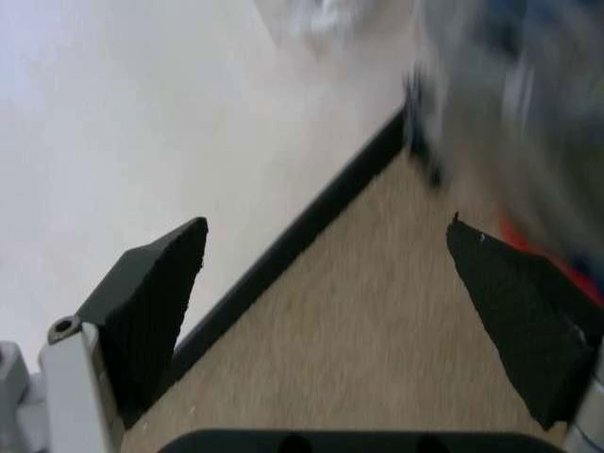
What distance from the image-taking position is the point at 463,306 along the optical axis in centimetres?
35.0

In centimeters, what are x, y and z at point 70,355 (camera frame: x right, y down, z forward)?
(-4.7, 1.9, 6.2)

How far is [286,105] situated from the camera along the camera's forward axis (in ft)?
1.349

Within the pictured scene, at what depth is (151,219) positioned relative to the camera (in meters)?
0.431

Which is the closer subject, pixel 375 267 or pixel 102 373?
pixel 102 373

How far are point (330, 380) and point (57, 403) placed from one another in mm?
384

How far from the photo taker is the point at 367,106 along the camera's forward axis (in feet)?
1.460

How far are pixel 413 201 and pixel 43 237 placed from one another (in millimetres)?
505

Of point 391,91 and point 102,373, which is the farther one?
point 391,91

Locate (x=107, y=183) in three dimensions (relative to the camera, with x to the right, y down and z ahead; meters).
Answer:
(-0.248, -0.043, 0.391)

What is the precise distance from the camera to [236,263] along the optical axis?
51.3 cm

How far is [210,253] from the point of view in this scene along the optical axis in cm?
48.8

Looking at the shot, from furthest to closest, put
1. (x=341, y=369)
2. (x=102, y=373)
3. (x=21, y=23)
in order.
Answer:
(x=341, y=369), (x=21, y=23), (x=102, y=373)

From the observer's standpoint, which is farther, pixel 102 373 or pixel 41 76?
pixel 41 76

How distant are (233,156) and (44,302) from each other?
0.320 m

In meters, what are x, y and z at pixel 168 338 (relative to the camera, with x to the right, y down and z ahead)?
(-0.041, 0.025, 0.094)

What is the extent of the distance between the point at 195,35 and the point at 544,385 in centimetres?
37.4

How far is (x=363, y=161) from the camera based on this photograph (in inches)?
18.97

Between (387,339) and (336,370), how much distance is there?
7.6cm

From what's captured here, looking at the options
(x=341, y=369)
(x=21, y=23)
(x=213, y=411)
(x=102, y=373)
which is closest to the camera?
(x=102, y=373)

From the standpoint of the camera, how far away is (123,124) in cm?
36.5

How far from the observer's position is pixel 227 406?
498 mm

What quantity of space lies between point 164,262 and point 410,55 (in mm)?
430
